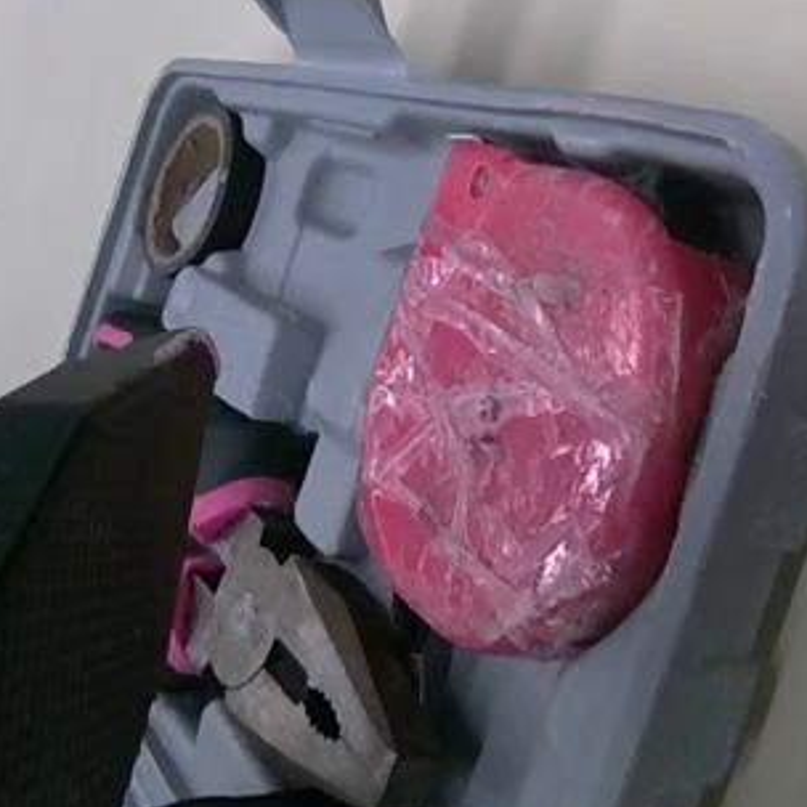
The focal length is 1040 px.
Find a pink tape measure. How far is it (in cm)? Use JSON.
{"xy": [521, 380], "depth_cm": 12.4}
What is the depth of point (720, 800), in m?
0.116
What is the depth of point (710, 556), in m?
0.100
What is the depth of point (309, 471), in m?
0.173
